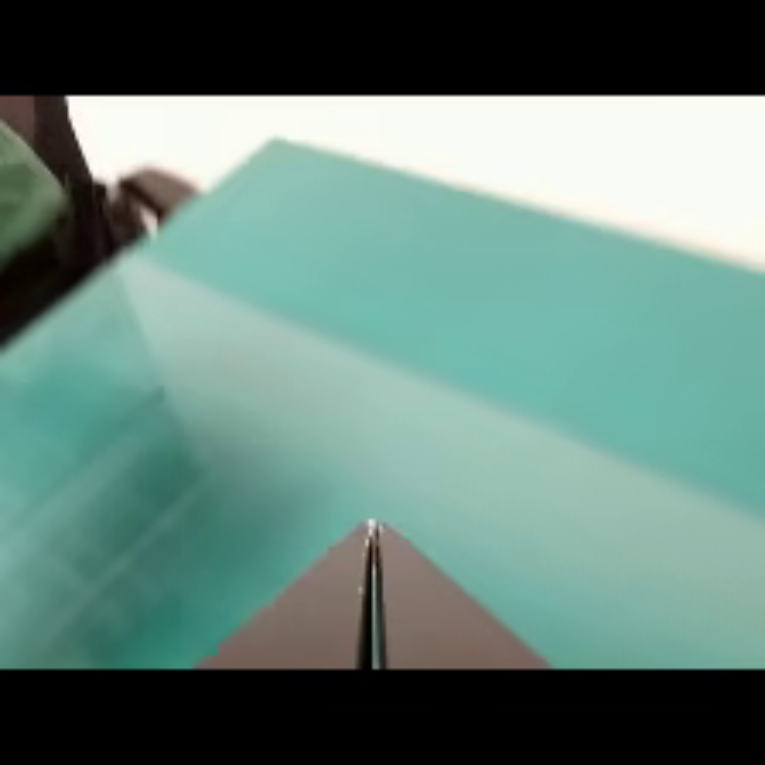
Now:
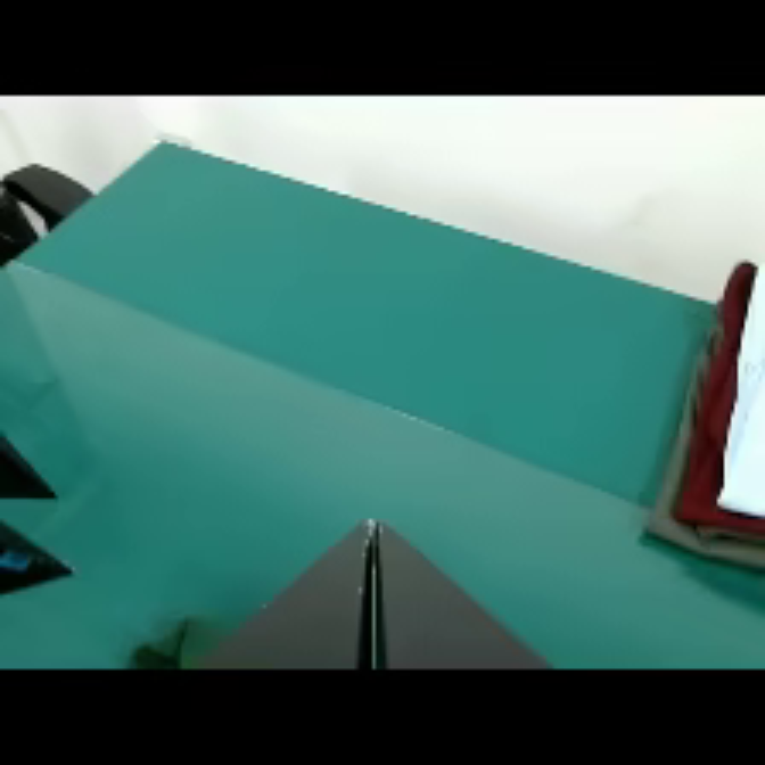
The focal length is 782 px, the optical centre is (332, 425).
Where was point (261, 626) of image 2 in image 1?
on the gripper
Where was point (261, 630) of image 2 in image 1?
on the gripper
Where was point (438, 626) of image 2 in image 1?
on the gripper
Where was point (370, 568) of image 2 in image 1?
on the gripper
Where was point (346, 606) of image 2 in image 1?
on the gripper
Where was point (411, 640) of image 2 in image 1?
on the gripper
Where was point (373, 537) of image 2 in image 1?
on the gripper
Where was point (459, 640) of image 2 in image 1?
on the gripper
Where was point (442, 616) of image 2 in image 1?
on the gripper
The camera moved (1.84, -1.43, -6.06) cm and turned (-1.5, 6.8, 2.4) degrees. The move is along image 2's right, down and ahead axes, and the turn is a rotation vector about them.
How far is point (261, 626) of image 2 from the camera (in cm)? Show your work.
In image 1: it moves with the camera, so can't triangulate
Estimated depth ≈ 11.7 cm
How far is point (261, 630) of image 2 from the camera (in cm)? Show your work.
In image 1: it moves with the camera, so can't triangulate
Estimated depth ≈ 11.6 cm
